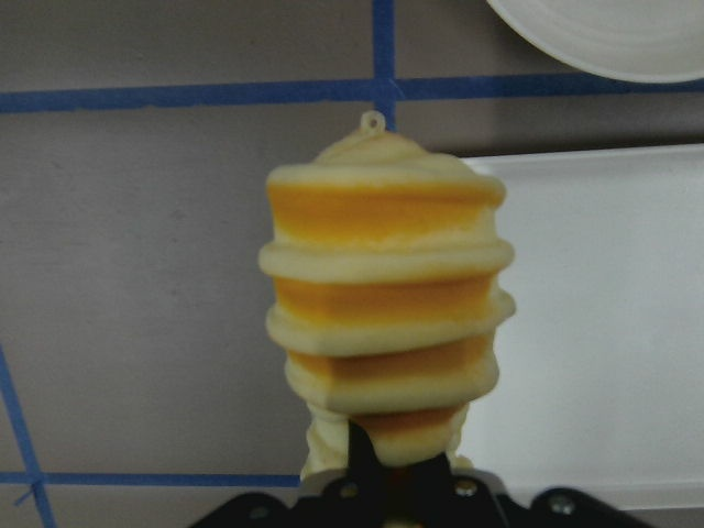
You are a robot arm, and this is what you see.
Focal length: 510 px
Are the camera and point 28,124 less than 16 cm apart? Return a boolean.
False
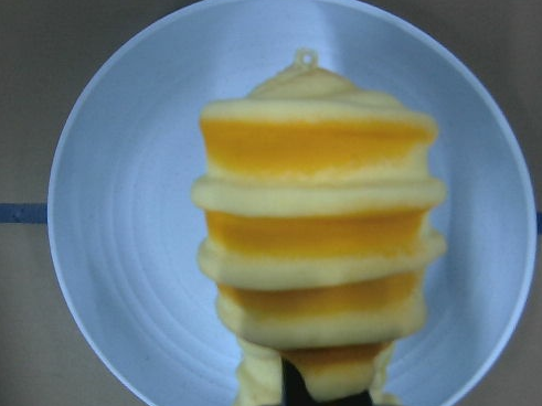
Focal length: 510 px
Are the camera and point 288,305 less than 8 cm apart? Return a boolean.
False
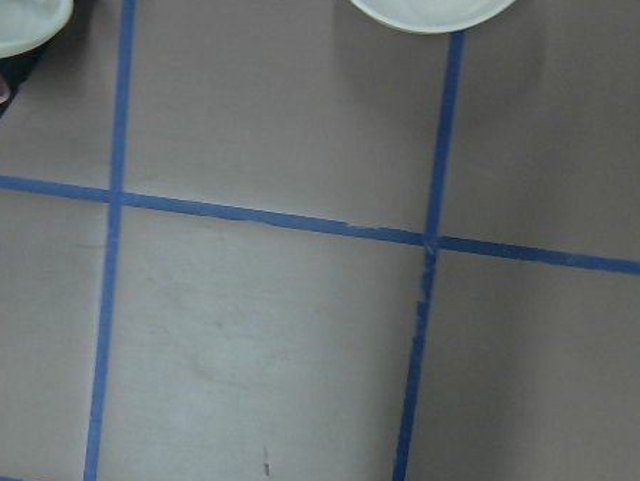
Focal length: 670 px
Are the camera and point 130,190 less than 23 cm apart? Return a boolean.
False
